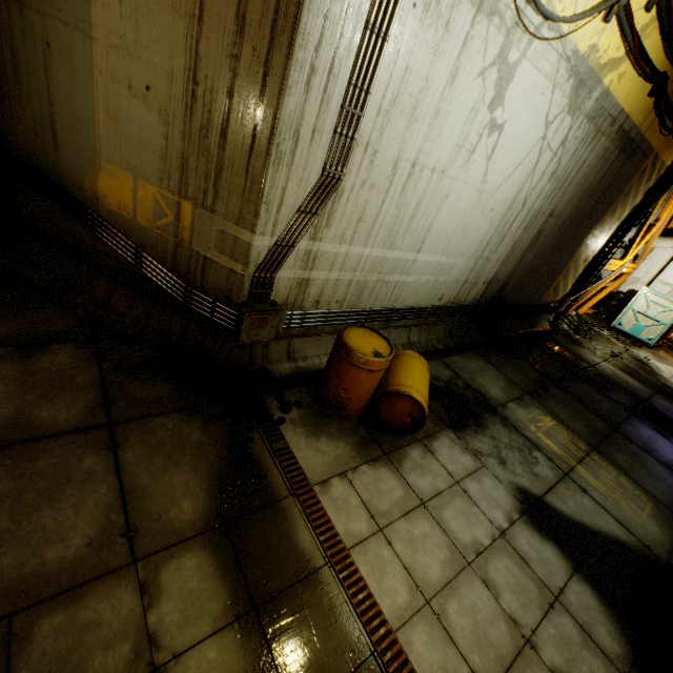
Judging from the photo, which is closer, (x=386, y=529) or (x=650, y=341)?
(x=386, y=529)

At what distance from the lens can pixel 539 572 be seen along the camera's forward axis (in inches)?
156

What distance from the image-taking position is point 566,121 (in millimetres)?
5758

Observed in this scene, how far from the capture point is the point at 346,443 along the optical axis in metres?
4.57

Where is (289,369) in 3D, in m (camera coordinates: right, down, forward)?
(-0.75, 0.53, 5.36)

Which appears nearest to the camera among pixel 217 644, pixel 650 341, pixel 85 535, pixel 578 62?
pixel 217 644

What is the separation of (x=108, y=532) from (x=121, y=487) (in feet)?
1.37

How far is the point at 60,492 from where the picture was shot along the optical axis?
9.86 feet

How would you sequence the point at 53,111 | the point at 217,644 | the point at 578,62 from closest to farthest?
the point at 217,644 → the point at 53,111 → the point at 578,62

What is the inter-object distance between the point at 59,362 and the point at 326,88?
4.36 meters

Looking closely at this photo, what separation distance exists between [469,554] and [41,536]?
164 inches

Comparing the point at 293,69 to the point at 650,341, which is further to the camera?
the point at 650,341

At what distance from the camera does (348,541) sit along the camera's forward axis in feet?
11.5

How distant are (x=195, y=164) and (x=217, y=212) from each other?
550mm

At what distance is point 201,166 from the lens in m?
3.80

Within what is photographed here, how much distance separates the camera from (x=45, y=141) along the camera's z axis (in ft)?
14.4

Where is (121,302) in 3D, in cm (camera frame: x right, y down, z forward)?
(-324, -52, 507)

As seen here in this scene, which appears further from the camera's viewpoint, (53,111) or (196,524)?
(53,111)

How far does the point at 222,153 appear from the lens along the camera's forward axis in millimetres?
3652

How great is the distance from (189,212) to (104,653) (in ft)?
13.5

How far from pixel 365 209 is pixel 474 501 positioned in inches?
165

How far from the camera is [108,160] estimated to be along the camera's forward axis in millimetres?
4188

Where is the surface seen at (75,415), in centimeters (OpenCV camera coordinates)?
(-281, 85, 362)
